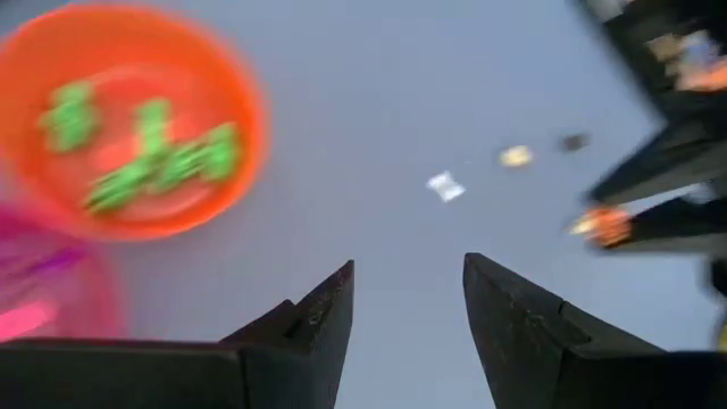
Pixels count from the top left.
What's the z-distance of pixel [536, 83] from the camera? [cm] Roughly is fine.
39 cm
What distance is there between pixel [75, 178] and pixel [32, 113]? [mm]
35 mm
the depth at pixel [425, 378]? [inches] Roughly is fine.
11 in
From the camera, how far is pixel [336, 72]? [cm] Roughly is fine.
28 cm
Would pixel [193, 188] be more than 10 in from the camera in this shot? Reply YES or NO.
NO
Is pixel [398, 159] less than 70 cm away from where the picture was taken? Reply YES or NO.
YES
